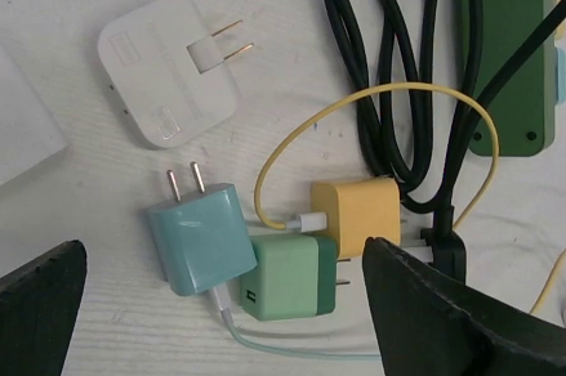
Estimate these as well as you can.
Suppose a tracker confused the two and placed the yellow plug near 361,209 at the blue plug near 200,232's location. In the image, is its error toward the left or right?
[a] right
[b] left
b
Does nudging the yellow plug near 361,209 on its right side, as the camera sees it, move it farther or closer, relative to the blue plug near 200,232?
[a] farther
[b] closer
b
